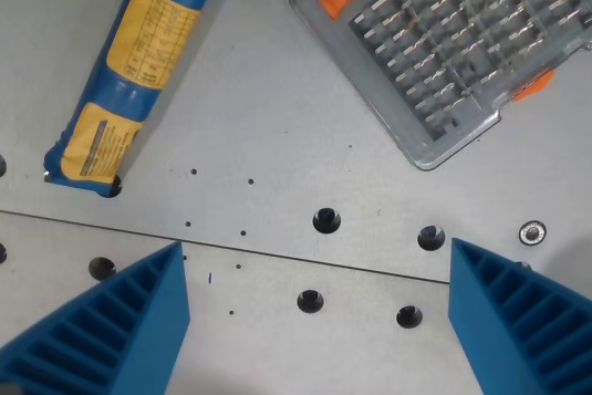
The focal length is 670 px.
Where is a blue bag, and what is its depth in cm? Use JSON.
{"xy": [133, 76], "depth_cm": 36.6}
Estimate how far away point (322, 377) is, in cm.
49.3
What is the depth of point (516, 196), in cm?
43.2
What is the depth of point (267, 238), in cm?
44.4
